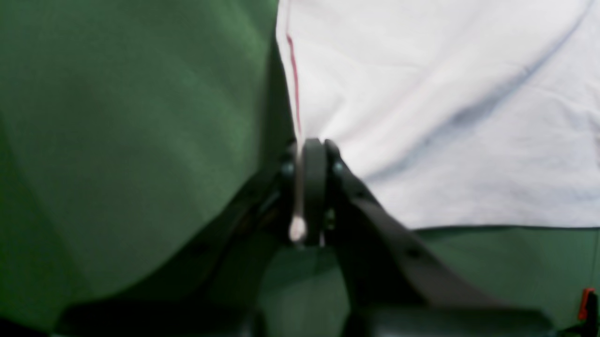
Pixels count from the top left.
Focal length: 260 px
depth separation the t-shirt at [446, 94] to the spot at [586, 278] ... 4.6 cm
the spot at [114, 133] depth value ... 15.8 cm
the spot at [113, 234] distance from lens ... 15.4 cm
the t-shirt at [446, 94] distance from the spot at [114, 133] ... 22.9 cm
closest to lens, the spot at [482, 185] or the spot at [15, 107] ... The spot at [15, 107]
the spot at [158, 295] camera depth ... 5.0 cm
the spot at [312, 216] z-depth ... 10.1 cm
direct distance the spot at [113, 234]–the spot at [586, 278] ... 39.8 cm
